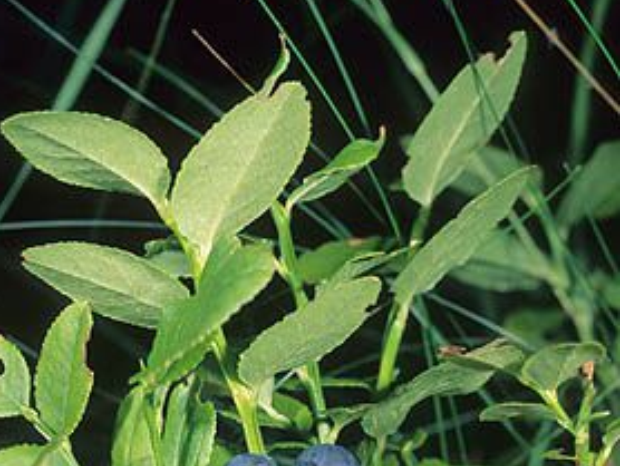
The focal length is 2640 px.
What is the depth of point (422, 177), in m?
0.28
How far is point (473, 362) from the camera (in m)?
0.25
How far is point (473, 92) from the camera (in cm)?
27.4
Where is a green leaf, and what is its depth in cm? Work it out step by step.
Location: (241, 166)
Endpoints: (183, 235), (302, 88)
Apparent size = √((302 − 183)² + (235 − 88)²) = 189 px
Actual size ≈ 1.7 cm
Distance = focal length × actual size / apparent size = 2640 × 1.7 / 189 = 23.7 cm
